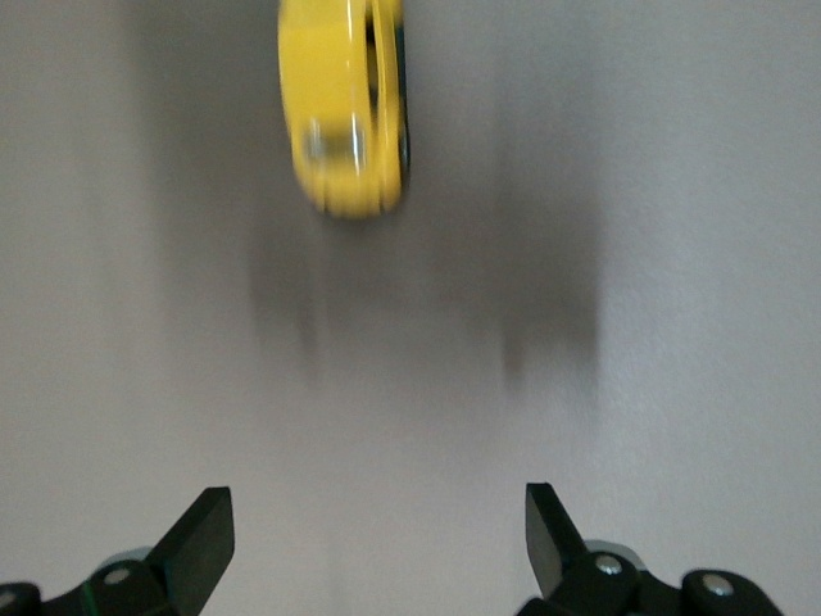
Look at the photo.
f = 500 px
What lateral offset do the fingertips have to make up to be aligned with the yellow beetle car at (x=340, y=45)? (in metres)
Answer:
Roughly 0.015 m left.
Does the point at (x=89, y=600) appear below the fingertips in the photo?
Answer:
Yes.
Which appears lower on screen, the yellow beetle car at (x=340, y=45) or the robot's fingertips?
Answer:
In the image, the robot's fingertips appear lower than the yellow beetle car at (x=340, y=45).
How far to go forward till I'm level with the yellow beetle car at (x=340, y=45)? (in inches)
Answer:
Looks like 1.2 in.
